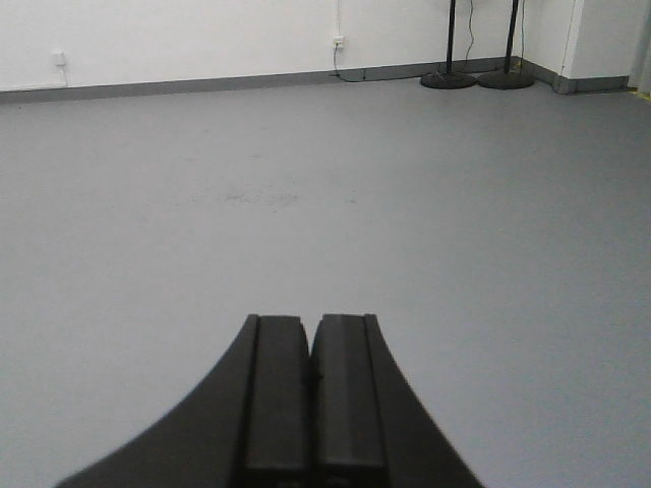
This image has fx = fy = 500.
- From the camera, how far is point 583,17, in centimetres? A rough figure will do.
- 304 centimetres
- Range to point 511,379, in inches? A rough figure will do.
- 49 inches
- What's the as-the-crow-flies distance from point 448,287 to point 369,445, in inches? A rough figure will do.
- 61 inches
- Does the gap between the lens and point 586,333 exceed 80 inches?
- no
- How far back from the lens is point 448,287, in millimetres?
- 1577 millimetres
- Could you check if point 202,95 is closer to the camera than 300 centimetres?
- no
